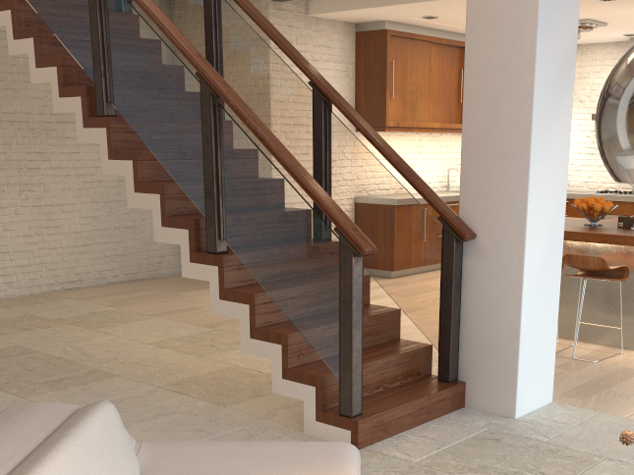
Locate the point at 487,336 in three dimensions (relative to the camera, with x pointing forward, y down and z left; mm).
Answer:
(4905, 567, -986)

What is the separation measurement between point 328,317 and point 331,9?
18.1 ft

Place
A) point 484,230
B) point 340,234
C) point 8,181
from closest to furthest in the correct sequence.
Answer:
point 340,234, point 484,230, point 8,181

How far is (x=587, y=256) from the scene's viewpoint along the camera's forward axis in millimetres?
6101

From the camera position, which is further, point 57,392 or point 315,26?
point 315,26

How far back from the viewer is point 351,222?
4.33m

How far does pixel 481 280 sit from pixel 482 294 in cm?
9

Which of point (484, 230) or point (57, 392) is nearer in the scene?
point (484, 230)

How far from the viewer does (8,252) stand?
8791mm

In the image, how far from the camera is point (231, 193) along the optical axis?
487 cm

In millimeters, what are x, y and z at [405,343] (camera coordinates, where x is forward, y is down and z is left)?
(5221, 646, -543)

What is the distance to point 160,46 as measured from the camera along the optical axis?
5.17 metres

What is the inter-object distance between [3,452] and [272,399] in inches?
120

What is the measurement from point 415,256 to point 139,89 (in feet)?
6.27

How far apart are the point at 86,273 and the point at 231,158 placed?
16.7 ft

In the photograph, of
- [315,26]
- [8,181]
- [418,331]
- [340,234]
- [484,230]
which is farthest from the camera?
[315,26]

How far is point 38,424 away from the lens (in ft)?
8.22

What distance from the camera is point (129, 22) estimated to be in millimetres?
5346

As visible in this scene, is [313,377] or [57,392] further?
[57,392]

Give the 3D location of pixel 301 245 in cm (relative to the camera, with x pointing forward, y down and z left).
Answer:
(454, 5, 8)

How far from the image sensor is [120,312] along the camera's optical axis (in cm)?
803

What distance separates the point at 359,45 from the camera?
1001 cm

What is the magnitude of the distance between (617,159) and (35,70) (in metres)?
5.40
